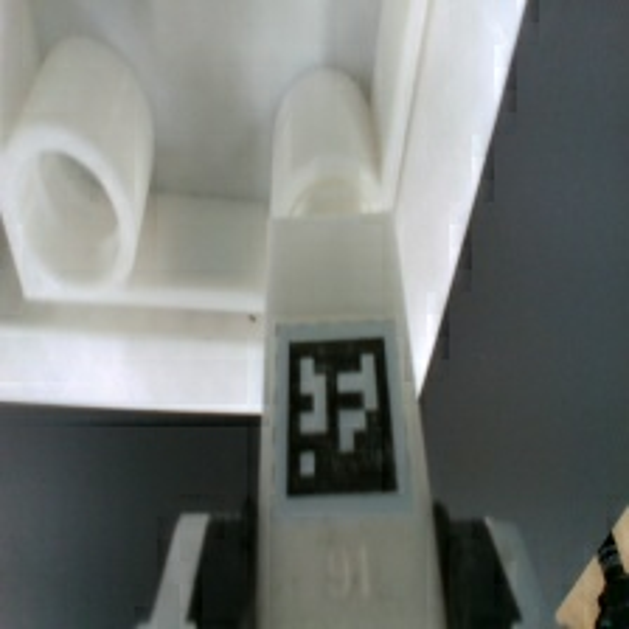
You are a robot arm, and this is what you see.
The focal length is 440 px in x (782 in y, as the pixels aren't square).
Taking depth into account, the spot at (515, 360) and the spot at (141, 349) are 151 millimeters apart.
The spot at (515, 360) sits 193 millimeters from the camera.
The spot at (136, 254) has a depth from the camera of 136 millimeters.
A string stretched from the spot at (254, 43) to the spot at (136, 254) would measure 51 millimeters.
